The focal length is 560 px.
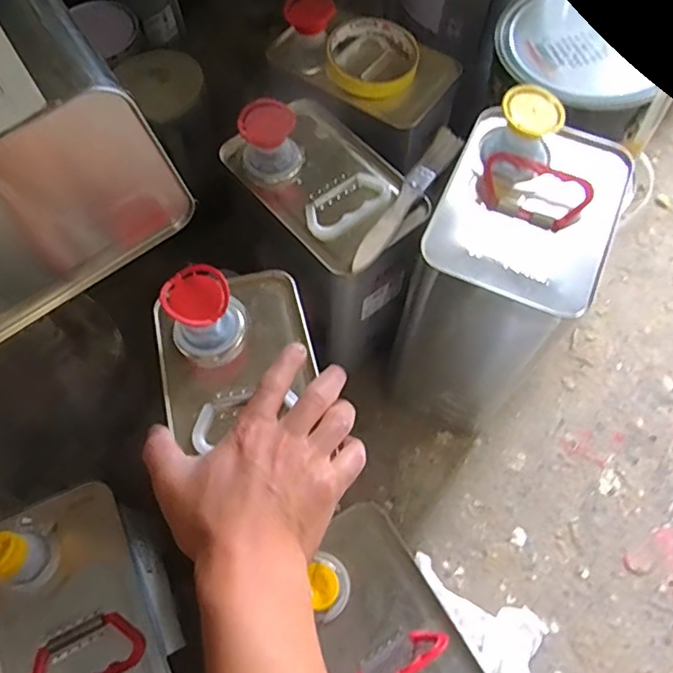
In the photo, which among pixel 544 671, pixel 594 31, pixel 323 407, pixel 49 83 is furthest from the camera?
pixel 544 671

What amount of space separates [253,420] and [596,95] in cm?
37.0

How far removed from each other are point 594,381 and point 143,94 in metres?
0.611

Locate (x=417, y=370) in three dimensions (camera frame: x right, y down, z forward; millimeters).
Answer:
(85, 36, 584)

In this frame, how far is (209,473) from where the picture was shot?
328 mm

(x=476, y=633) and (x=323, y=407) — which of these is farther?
(x=476, y=633)

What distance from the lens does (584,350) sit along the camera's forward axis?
2.224 ft

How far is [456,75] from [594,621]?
540 millimetres

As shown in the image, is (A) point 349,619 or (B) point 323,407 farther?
(A) point 349,619

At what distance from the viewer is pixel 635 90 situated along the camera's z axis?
43.4cm

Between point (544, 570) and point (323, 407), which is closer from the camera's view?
point (323, 407)

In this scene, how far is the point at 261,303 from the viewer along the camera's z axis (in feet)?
1.358

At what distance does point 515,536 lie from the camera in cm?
58.9

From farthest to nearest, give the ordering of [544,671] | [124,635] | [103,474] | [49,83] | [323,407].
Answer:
[103,474] → [544,671] → [124,635] → [323,407] → [49,83]

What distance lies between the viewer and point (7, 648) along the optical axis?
0.515m

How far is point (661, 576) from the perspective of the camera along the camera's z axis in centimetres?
56.7

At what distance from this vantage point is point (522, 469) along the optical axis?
24.33 inches

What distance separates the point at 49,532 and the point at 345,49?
0.494m

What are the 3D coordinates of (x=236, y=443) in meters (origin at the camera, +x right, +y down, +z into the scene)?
(-0.060, 0.065, 0.338)

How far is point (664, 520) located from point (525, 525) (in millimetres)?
149

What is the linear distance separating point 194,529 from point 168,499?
27 millimetres

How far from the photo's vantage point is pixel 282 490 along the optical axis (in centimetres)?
32.4

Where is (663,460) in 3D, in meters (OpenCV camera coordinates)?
(0.365, 0.138, 0.621)
